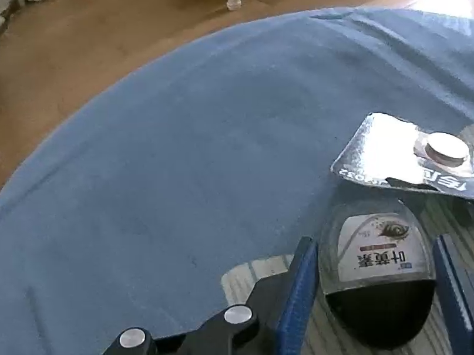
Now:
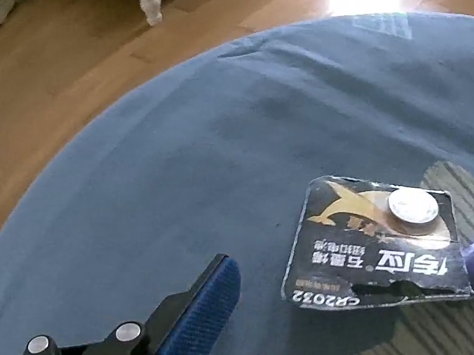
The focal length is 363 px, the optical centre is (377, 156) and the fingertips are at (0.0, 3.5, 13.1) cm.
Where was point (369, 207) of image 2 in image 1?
[412, 139]
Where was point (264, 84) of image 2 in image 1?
[343, 41]
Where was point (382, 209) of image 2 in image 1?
[423, 143]
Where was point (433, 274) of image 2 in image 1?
[453, 188]
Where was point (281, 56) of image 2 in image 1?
[360, 25]
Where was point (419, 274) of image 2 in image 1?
[442, 185]
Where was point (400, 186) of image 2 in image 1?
[440, 131]
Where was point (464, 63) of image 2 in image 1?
out of view
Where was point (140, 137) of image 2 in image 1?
[227, 59]
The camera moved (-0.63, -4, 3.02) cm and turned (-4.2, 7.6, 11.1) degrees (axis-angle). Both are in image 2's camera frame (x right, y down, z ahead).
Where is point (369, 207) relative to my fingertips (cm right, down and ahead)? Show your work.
Same point in image 1: (412, 139)
Lens distortion: small
With the camera's turn undone = (412, 139) rotated by (4.2, -7.6, -11.1) degrees = (358, 111)
Shift in y = 111 - 207 = -96 px
Pixels from centre = 111 - 156 = -45 px
Depth = (focal length * move down - pixels from centre * move ahead) / shift = (363 * (-4) - (-45) * 3.02) / (-96) = (-1452 - (-135.9)) / (-96) = -1316.1 / (-96) = 13.7 cm
Right of the camera = (x - centre x) * depth / focal length = (369 - 377) * 13.7 / 363 = -0.3 cm
Down from the camera = (y - centre y) * depth / focal length = (207 - 156) * 13.7 / 363 = 1.9 cm
From the fingertips = (right, down, depth) - fingertips = (-0.3, 1.9, 13.7) - (0.0, 3.5, 13.1) = (-0.3, -1.6, 0.6) cm
Would the fingertips close on that exact spot? maybe
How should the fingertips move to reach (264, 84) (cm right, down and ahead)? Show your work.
Same point in image 1: (343, 41)
Lens distortion: small
With the camera's turn undone = (343, 41) rotated by (4.2, -7.6, -11.1) degrees = (267, 22)
Shift in y = 22 - 84 = -62 px
Pixels from centre = 22 - 156 = -134 px
Depth = (focal length * move down - pixels from centre * move ahead) / shift = (363 * (-4) - (-134) * 3.02) / (-62) = (-1452 - (-404.68)) / (-62) = -1047.32 / (-62) = 16.9 cm
Right of the camera ~ -5.5 cm
Down from the camera ~ -3.5 cm
From the fingertips = (right, down, depth) - fingertips = (-5.5, -3.5, 16.9) - (0.0, 3.5, 13.1) = (-5.5, -7.0, 3.8) cm
Would the fingertips close on that exact spot? no
